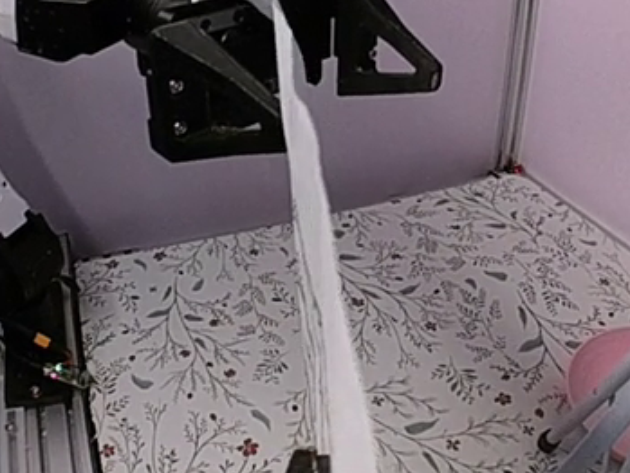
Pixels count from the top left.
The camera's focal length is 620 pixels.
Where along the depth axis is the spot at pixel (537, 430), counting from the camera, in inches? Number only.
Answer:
21
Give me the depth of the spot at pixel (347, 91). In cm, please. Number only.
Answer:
35
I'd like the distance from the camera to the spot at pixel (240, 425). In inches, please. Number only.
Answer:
22
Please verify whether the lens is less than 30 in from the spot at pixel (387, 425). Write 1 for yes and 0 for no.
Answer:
1
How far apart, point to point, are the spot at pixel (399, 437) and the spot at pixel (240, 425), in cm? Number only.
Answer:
15
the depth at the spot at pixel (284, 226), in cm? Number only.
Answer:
85
